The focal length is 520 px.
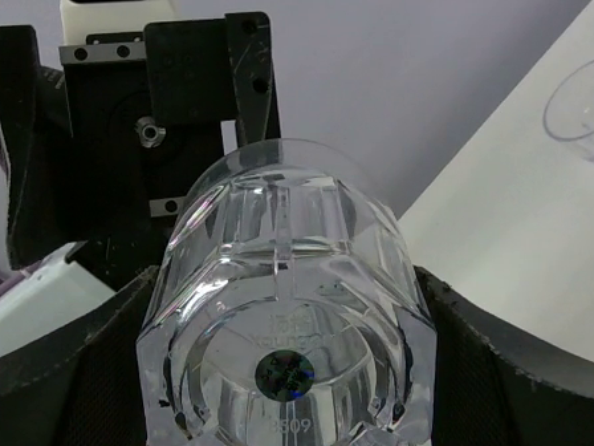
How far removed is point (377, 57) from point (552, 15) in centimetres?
24.4

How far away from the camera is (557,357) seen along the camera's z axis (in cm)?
8.5

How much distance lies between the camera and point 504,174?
595 millimetres

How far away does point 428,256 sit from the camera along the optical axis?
25.05 inches

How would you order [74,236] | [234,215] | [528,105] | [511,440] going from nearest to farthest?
[511,440] < [234,215] < [74,236] < [528,105]

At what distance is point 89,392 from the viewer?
3.33 inches

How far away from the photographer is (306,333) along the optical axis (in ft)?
0.364

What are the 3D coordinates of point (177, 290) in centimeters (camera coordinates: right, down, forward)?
(-2.5, 1.4, 10.9)

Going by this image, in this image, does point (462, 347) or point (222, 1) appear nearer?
point (462, 347)

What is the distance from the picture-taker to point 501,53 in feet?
2.306

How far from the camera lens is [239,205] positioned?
13.2 centimetres

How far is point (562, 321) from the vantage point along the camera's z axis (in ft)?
1.450

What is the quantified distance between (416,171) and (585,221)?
0.324 m

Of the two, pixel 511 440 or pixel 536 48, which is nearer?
pixel 511 440

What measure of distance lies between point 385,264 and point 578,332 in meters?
0.382

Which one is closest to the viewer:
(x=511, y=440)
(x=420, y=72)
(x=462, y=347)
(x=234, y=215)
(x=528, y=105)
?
(x=511, y=440)

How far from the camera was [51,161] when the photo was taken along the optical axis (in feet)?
0.743

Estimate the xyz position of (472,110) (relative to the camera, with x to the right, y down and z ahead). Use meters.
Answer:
(0.252, -0.161, 0.739)

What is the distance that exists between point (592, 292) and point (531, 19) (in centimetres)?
42.1

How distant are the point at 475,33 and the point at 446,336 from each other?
0.675 meters

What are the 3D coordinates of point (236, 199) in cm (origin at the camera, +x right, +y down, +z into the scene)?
(-1.6, -0.6, 13.6)

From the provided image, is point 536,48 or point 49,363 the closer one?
point 49,363

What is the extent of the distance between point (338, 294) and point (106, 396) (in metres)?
0.047
